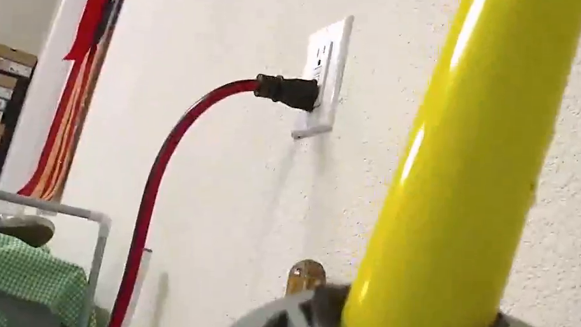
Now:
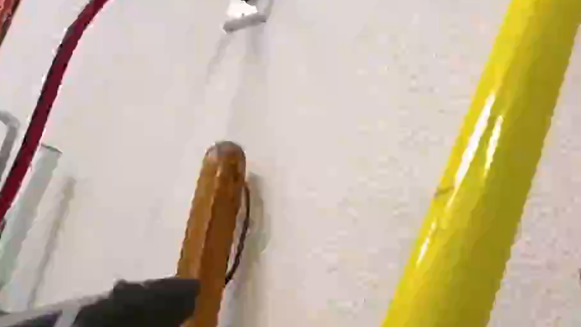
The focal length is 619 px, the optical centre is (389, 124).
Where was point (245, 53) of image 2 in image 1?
[314, 160]
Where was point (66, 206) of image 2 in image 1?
[162, 300]
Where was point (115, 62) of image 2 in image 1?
[193, 157]
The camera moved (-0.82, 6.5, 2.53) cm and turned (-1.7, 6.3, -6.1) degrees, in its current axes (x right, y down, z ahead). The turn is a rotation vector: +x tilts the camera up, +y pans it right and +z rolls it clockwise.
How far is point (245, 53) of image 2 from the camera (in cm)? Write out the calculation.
Match in image 1: (314, 160)
Lens distortion: small
With the camera's turn undone = (314, 160) rotated by (1.7, -6.3, 6.1) degrees = (241, 130)
Shift in y = 130 - 53 = 77 px
Pixels from centre = 130 - 124 = 6 px
Depth = (focal length * move down - pixels from centre * move ahead) / shift = (619 * 6.5 - 6 * 2.53) / 77 = (4023.5 - 15.18) / 77 = 4008.32 / 77 = 52.1 cm
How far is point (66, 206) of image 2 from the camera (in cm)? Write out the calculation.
Match in image 1: (162, 300)
Lens distortion: too large to triangulate
Depth by eye ≈ 68.7 cm
